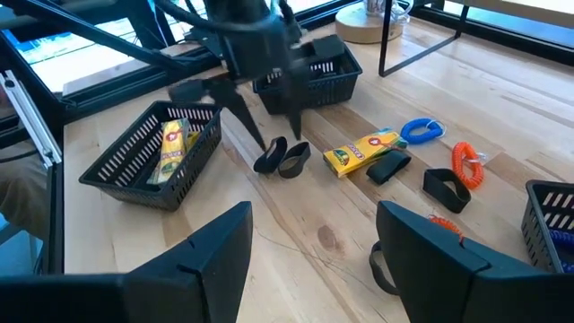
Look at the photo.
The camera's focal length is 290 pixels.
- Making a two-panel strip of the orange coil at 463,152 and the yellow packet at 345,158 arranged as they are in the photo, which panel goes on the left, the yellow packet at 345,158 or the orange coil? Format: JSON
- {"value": "the yellow packet"}
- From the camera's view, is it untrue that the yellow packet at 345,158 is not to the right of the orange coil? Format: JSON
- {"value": "no"}
